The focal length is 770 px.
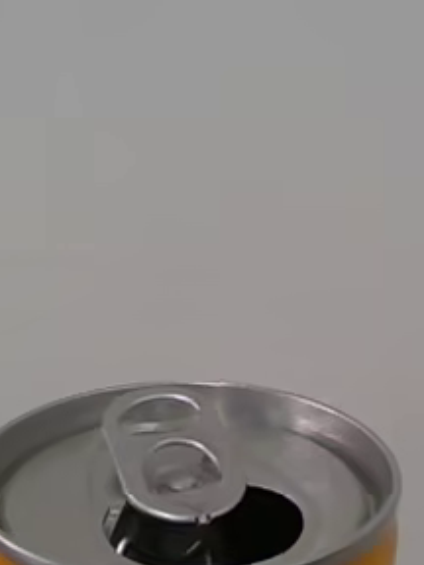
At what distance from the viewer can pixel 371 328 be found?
0.770ft

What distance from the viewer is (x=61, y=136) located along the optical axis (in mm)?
238

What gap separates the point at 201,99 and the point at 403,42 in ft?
0.198

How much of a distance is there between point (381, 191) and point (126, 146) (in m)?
0.077

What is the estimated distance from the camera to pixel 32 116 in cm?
23.9

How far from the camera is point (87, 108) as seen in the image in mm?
238

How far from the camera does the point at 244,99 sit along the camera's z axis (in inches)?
9.21

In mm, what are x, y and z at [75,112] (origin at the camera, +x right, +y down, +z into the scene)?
(-41, -51, 238)

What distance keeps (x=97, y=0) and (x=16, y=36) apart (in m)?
0.026

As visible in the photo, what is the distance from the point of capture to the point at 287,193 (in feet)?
0.769

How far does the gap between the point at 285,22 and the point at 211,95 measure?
2.9cm

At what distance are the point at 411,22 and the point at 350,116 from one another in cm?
3.1

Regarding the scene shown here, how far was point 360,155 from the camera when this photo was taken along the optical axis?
23.3 centimetres

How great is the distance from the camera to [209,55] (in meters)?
0.235

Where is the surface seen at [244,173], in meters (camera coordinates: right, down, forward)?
(0.009, -0.032, 0.235)

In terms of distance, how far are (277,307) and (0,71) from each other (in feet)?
0.361

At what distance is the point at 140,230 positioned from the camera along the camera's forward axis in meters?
0.238

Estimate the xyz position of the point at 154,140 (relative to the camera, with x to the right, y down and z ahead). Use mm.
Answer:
(-17, -42, 236)
